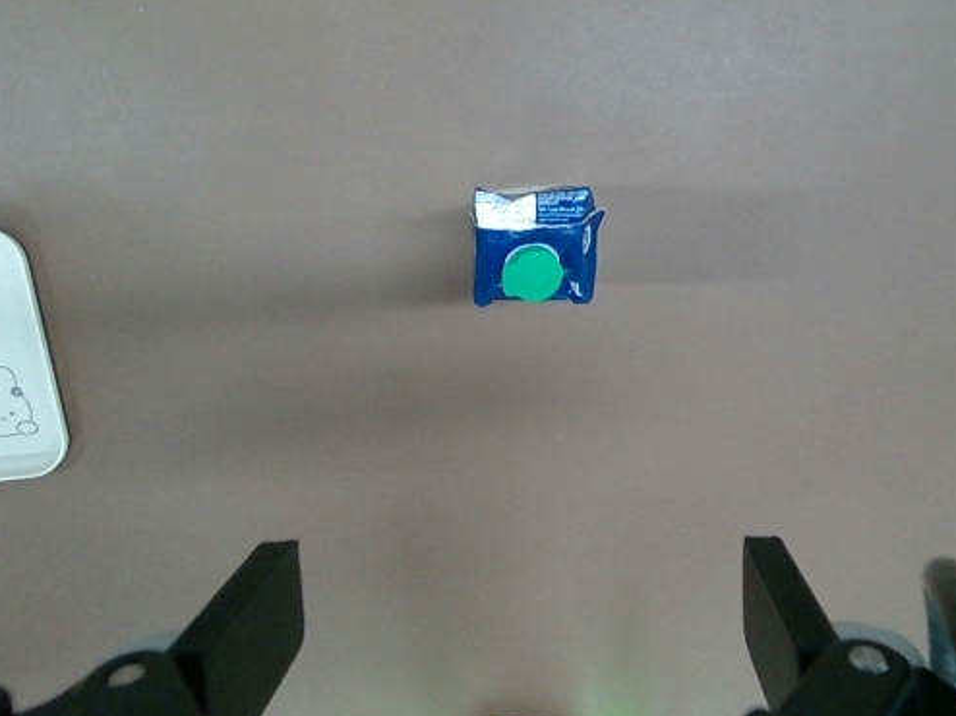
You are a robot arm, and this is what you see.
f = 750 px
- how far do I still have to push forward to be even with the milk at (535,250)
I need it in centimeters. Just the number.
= 26.0
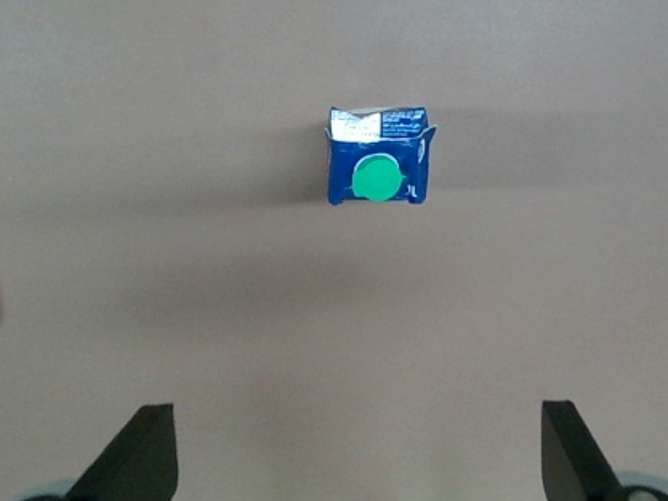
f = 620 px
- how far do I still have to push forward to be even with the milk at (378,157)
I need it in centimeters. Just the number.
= 26.4
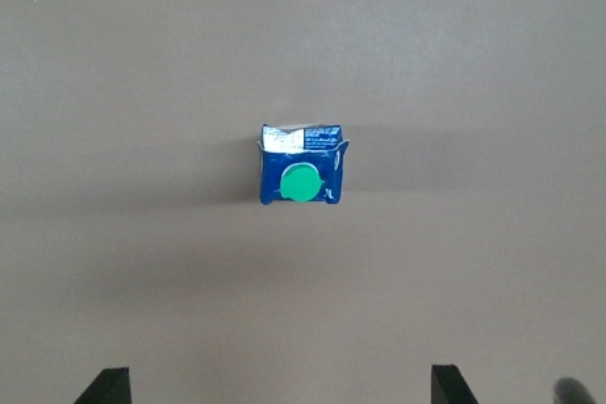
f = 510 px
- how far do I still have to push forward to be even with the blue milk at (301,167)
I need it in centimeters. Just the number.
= 26.2
